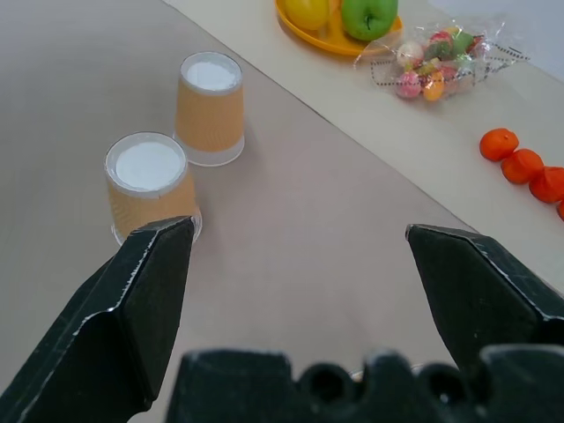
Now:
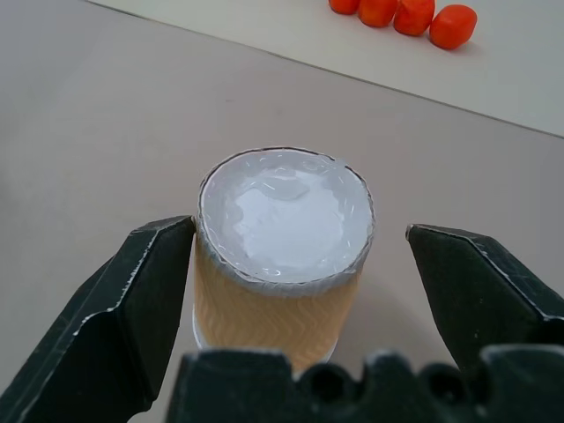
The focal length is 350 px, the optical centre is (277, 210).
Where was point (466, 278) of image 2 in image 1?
on the gripper
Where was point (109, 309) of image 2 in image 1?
on the gripper
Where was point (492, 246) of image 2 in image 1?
on the gripper
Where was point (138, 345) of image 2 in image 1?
on the gripper
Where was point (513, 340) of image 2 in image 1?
on the gripper
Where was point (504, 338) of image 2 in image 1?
on the gripper
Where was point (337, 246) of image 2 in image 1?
out of view
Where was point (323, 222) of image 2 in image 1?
out of view
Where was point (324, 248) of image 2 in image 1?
out of view
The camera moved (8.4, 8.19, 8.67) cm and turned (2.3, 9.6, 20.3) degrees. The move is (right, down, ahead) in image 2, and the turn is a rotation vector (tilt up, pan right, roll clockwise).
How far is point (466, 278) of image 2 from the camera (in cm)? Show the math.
In image 1: it moves with the camera, so can't triangulate
Depth by eye ≈ 7.5 cm
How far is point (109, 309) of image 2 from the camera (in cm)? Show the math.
In image 1: it moves with the camera, so can't triangulate
Depth by eye ≈ 5.6 cm
